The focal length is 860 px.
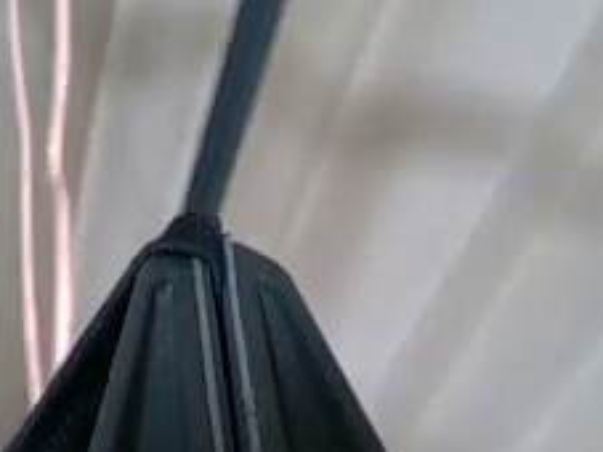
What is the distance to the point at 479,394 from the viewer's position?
79.1cm

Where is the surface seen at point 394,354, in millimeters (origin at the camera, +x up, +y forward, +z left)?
(-117, 789, -82)

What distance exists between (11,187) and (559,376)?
1.647 feet

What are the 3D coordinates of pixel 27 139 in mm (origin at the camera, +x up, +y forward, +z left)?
(74, 718, 232)

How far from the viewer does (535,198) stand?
26.58 inches

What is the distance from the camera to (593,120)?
63.5 cm

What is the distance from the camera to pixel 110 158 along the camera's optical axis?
716 millimetres

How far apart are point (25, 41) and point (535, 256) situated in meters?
0.432

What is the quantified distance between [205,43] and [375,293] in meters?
0.258

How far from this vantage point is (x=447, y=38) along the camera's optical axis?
61.8cm

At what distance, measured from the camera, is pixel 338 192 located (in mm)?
701

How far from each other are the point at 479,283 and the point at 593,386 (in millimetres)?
140

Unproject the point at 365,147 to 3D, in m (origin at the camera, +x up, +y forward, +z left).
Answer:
(0.057, 0.675, -0.046)

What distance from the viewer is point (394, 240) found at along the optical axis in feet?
2.357

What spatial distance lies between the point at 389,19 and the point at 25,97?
29.8 centimetres

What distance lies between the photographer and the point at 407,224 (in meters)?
0.708

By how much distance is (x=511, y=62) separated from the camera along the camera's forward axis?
622mm

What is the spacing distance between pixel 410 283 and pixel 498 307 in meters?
0.072
